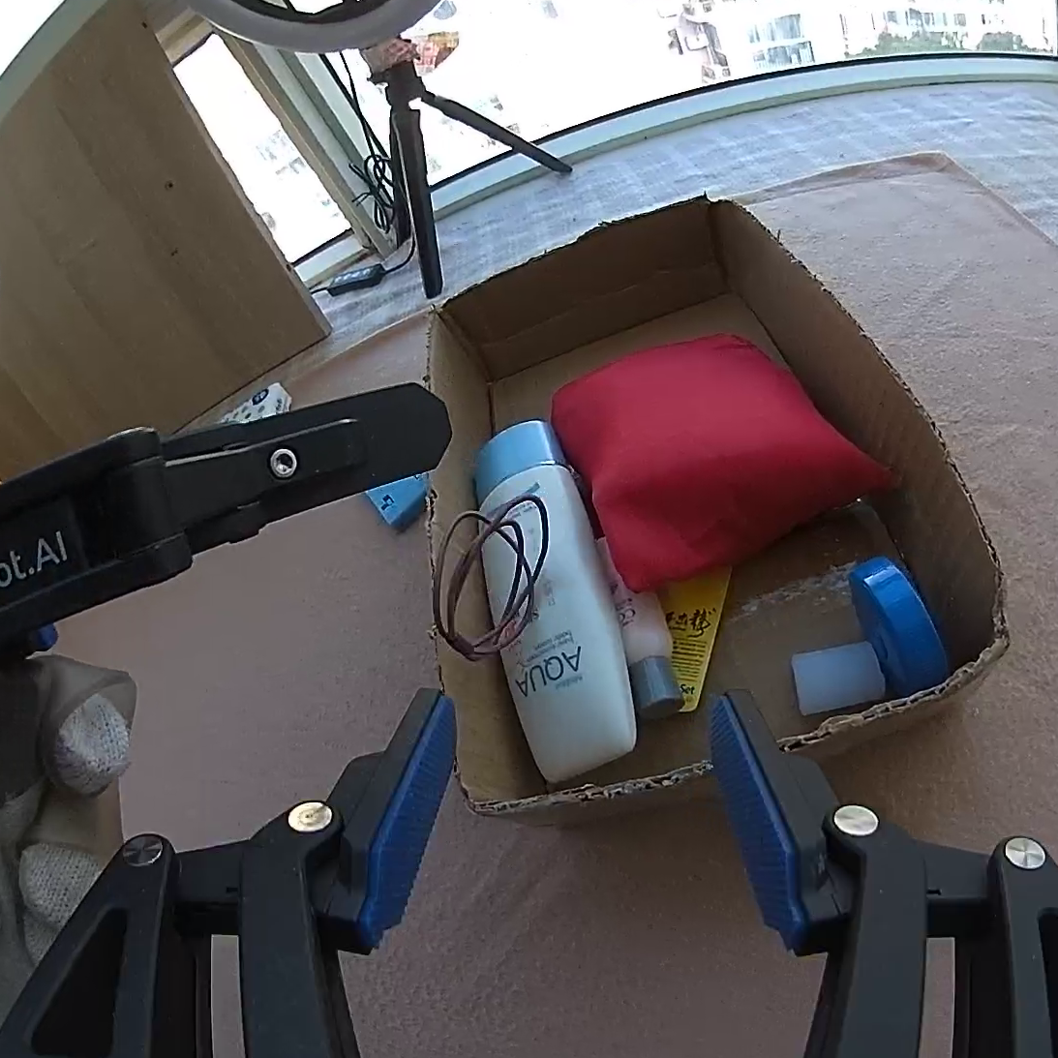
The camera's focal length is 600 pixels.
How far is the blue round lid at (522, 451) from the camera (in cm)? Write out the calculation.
True size: about 3.8 cm
Edge pixels: (473, 474), (556, 437)
Size in the image = sqrt((556 - 473)^2 + (474 - 437)^2) = 91 px
Depth = focal length * true size / size in the image = 600 * 3.8 / 91 = 25.1 cm
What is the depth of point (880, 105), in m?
0.40
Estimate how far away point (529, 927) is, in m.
0.18
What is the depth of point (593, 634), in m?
0.19
